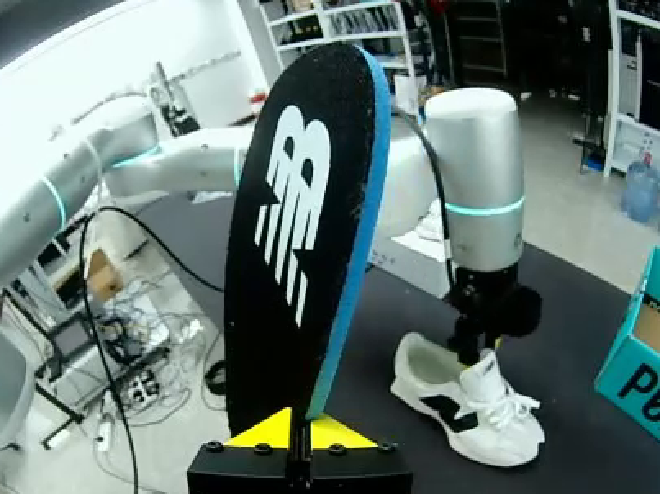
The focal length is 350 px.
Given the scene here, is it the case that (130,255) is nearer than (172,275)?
No

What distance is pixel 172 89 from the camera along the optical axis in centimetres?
346.0

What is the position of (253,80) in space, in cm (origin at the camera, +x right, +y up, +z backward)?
(-114.7, 264.5, -492.8)

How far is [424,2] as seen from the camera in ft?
8.904

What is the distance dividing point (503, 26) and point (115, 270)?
19.605 ft

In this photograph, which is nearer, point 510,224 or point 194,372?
point 510,224

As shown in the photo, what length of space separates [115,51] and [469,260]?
482.2 centimetres

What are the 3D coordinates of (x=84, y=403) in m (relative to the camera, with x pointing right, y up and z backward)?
(-1.424, -0.875, -1.488)

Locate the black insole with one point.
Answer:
(300, 229)

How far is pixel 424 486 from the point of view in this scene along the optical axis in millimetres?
420

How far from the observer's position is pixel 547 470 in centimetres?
37.8

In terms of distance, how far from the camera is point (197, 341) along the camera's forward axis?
1830mm

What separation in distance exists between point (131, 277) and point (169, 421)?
1.559m

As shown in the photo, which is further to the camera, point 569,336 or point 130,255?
point 130,255

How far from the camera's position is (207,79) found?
440.8 centimetres

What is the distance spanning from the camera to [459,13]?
4.514m

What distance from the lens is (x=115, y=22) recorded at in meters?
3.118

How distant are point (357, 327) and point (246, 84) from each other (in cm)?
514.9
